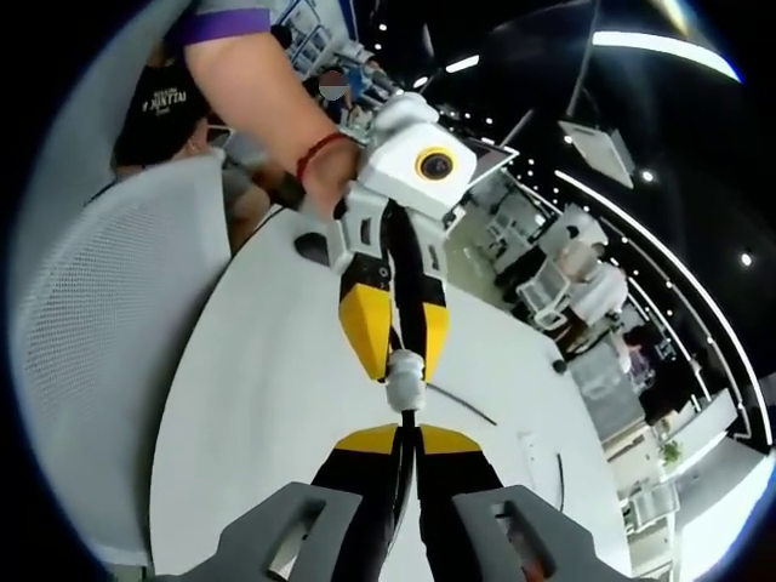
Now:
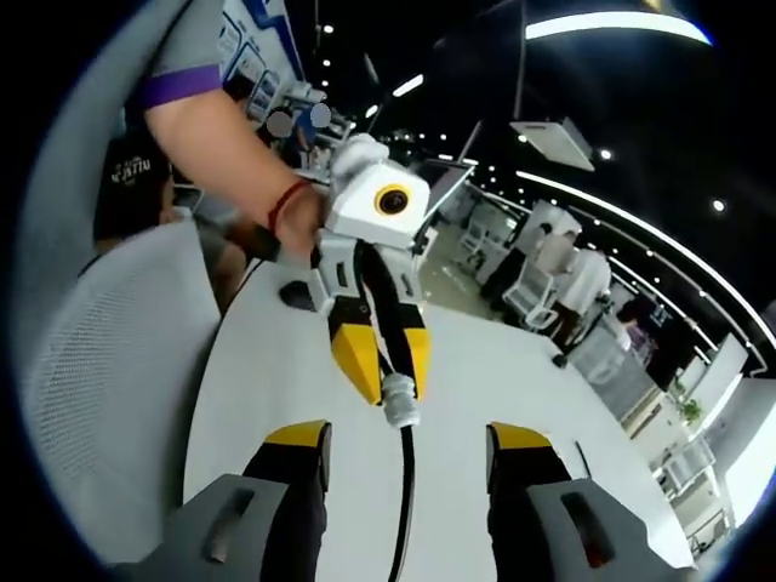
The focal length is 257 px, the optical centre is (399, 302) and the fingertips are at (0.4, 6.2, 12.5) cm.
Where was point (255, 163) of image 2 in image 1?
[292, 109]
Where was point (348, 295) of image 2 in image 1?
[369, 254]
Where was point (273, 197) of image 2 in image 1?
[306, 144]
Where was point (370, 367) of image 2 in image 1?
[379, 337]
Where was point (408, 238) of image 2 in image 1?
[443, 208]
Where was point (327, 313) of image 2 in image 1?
[343, 269]
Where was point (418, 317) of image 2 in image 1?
[441, 293]
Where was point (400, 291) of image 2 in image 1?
[426, 262]
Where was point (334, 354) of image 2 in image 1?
[340, 315]
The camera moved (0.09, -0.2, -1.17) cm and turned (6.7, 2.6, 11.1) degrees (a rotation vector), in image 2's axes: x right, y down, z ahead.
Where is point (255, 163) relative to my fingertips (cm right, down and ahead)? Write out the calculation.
Same point in image 1: (292, 109)
Lens distortion: too large to triangulate
Depth by eye ≈ 20.4 cm
Right of the camera ≈ -14.7 cm
Down from the camera ≈ -14.2 cm
Offset = (right, down, depth) - fingertips = (-14.7, -14.2, 20.4) - (0.4, 6.2, 12.5) = (-15.1, -20.4, 7.9) cm
Is that point where the fingertips would close? no
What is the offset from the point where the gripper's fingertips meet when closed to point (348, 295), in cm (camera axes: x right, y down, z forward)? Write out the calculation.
Same point in image 1: (369, 254)
Lens distortion: small
Corrected for the turn = (369, 254) rotated by (-6.7, -2.6, -11.1) degrees = (352, 292)
Parallax in x = 352 - 348 = 4 px, too small to triangulate
Depth by eye ≈ 16.5 cm
Right of the camera = (x - centre x) · depth / focal length = (348 - 399) · 16.5 / 257 = -3.3 cm
Down from the camera = (y - centre y) · depth / focal length = (295 - 302) · 16.5 / 257 = -0.4 cm
Offset = (right, down, depth) - fingertips = (-3.3, -0.4, 16.5) - (0.4, 6.2, 12.5) = (-3.7, -6.6, 4.0) cm
Is that point where the fingertips would close? no
